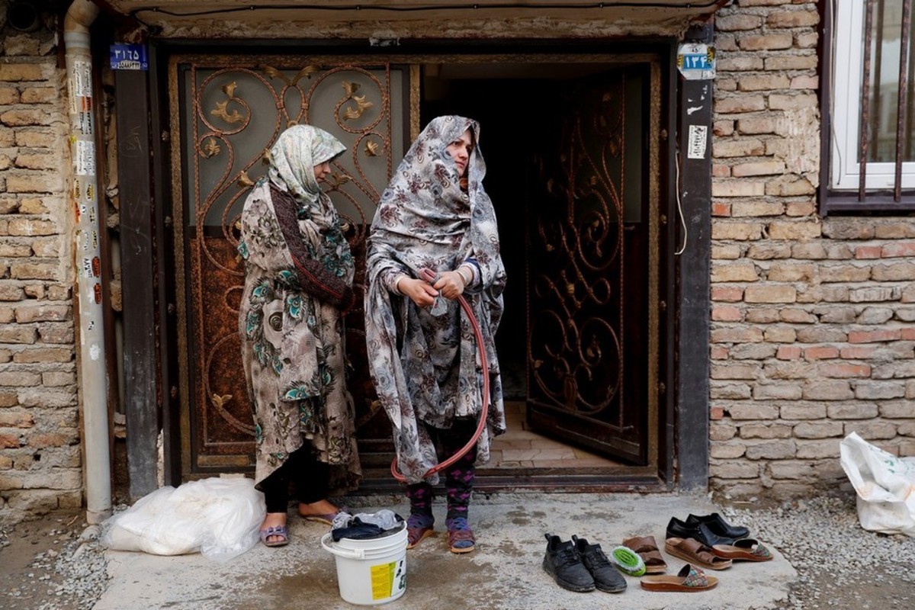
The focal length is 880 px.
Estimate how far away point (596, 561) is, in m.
3.68
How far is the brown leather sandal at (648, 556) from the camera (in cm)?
383.4
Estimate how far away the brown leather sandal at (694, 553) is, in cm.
384.4
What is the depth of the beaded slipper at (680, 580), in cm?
360.0
